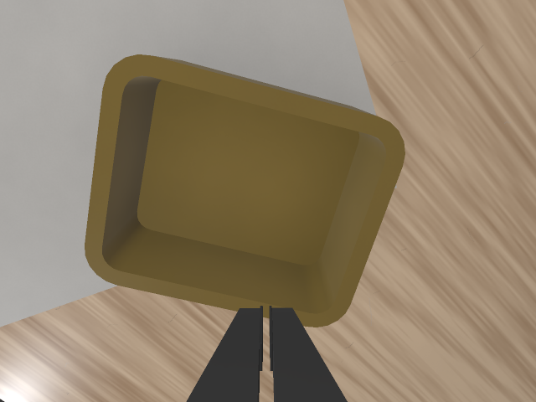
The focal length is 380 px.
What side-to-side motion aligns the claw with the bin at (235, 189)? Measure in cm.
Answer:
1.6 centimetres to the left
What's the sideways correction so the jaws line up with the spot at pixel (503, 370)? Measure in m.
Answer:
0.158 metres to the right
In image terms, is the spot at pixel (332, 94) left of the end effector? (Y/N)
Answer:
N
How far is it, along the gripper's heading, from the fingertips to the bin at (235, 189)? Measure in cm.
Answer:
10.5 centimetres
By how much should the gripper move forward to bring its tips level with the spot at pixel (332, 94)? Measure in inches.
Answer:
4.1 inches
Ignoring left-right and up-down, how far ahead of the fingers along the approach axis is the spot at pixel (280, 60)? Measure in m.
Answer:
0.104 metres
